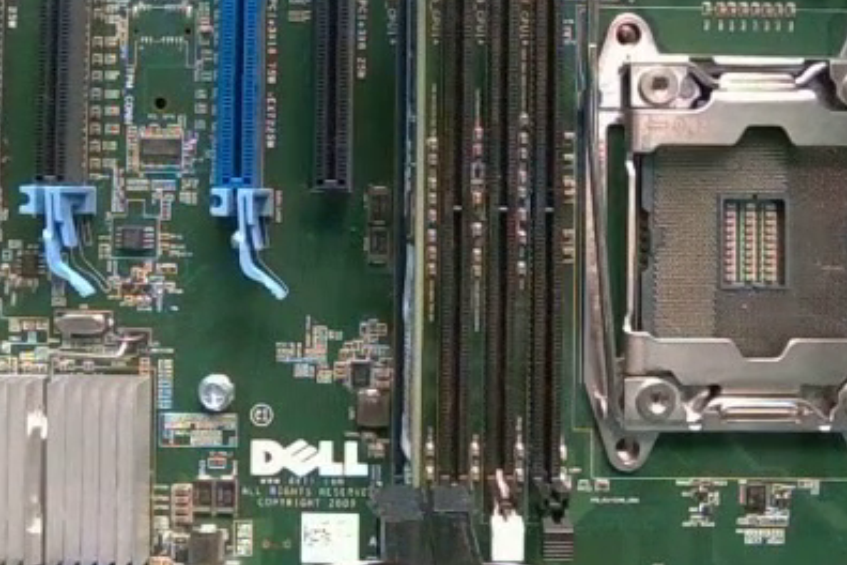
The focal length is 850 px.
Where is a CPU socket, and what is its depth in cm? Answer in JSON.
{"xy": [749, 240], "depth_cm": 19.1}
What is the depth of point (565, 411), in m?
0.191
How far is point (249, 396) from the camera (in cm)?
19.2
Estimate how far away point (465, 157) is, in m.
0.192
